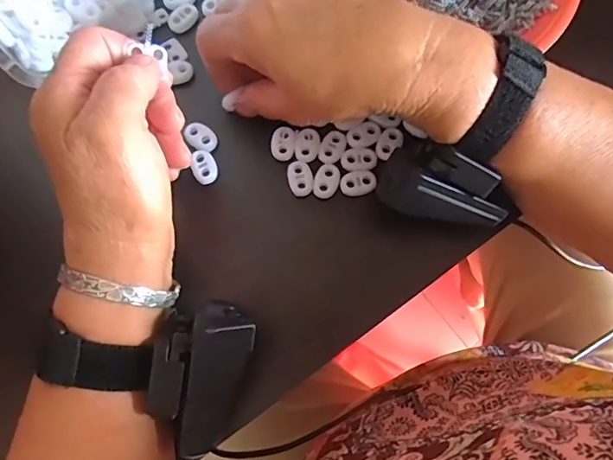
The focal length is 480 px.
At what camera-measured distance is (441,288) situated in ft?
3.36

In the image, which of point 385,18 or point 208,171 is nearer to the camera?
point 385,18

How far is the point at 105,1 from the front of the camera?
30.3 cm

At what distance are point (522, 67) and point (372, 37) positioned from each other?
0.07 meters

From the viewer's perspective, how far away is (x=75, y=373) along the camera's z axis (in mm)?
206

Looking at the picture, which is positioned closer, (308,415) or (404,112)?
(404,112)

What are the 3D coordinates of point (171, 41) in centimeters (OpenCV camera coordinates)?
(-9.1, -12.7, 32.6)

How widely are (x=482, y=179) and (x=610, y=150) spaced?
0.203 feet

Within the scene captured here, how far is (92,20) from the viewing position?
29.9cm

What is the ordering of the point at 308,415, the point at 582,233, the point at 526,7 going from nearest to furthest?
the point at 582,233 < the point at 526,7 < the point at 308,415

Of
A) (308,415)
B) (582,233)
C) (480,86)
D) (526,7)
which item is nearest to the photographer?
(480,86)

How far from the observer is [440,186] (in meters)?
0.25

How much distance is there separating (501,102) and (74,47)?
19.9 cm

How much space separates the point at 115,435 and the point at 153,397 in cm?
2.3

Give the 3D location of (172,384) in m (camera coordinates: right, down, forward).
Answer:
(-0.059, 0.069, 0.215)

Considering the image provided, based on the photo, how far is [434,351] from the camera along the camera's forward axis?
3.353ft

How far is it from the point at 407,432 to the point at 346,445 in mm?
43

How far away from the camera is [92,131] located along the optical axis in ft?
0.64

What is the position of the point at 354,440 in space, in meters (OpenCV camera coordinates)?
(0.032, 0.138, 0.318)

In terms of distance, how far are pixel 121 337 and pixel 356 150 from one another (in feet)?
0.58

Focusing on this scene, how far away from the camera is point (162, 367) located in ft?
0.70

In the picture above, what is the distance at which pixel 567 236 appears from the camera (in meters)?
0.28
